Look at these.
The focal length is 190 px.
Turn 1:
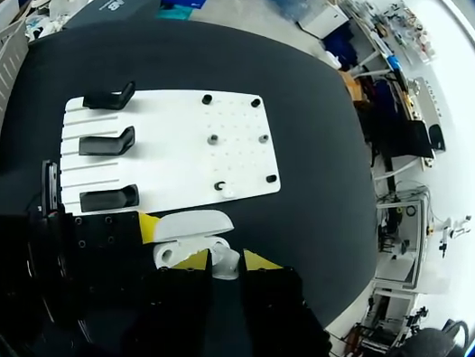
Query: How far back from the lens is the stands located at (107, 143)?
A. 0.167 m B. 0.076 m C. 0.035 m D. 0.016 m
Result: A
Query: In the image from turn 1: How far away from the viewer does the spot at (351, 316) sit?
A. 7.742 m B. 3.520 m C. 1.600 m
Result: C
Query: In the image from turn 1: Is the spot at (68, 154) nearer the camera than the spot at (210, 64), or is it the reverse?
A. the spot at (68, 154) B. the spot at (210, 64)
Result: A
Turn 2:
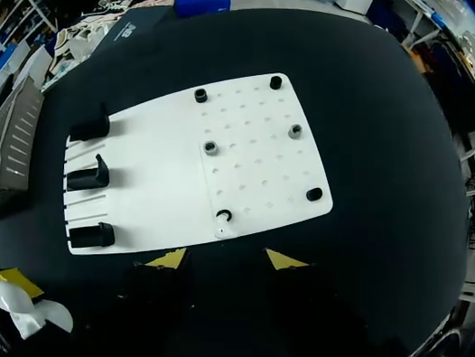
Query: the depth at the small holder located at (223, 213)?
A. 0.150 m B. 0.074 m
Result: A
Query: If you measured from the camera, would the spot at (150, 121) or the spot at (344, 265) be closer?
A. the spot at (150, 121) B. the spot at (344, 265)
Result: B
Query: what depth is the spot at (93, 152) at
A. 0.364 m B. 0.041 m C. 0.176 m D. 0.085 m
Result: C
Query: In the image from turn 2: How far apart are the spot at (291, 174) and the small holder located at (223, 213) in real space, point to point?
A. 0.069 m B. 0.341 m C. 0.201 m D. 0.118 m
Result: A
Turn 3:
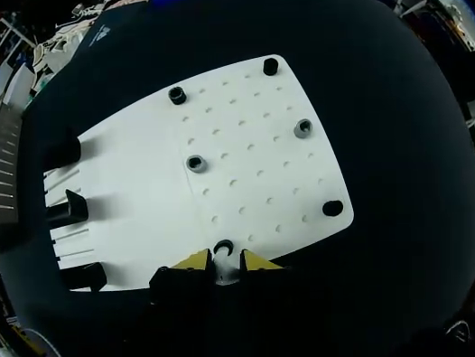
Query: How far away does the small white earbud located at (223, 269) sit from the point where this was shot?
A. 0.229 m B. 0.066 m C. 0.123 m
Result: C
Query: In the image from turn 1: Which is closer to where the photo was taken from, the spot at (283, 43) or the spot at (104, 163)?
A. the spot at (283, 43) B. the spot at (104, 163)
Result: B
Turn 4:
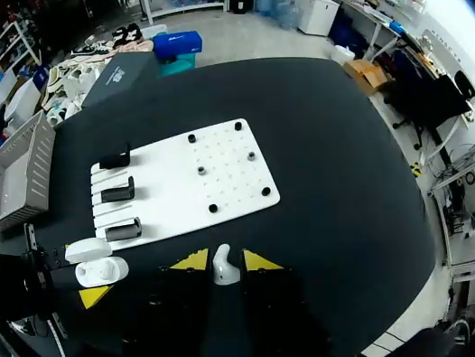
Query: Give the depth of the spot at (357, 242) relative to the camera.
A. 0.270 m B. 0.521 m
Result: A
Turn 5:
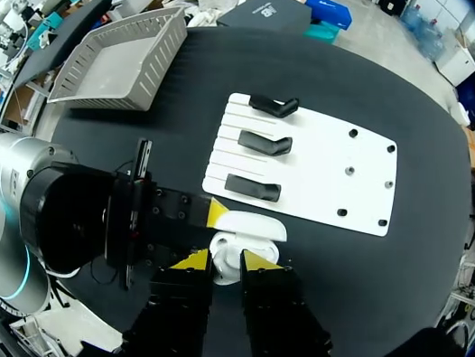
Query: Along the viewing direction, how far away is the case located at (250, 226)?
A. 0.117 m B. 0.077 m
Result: A
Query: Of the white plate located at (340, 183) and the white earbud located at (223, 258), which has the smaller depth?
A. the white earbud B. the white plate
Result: A
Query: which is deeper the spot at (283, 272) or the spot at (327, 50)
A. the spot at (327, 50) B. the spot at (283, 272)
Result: A
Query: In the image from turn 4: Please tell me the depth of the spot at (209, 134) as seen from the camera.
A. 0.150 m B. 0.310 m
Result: B
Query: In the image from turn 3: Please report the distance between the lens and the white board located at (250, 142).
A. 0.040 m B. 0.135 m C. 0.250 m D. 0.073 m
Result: B
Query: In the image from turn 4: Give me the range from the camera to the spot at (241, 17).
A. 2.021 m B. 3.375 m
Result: A
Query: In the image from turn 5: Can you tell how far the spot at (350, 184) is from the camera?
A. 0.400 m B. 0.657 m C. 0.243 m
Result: C
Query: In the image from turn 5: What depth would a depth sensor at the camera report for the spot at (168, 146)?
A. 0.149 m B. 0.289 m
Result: B
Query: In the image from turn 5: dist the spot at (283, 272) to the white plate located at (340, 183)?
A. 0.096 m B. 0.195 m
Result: B
